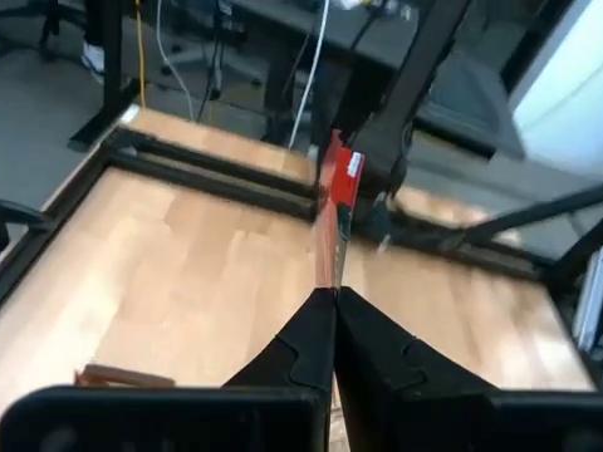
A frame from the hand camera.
What depth does the camera see the surface at 185,235 at in metres? No need to be exact.
=> 0.52
Estimate the camera's range to the surface at 408,423. Use metres. No need to be exact.
=> 0.05
Estimate depth: the surface at 239,70. Use metres. No need to be exact.
=> 2.61
Depth of the surface at 249,284 from the viewer in metres? No need to be exact.
=> 0.49
Is the camera closer to the surface at 524,199 than to the surface at 578,382?
=> no
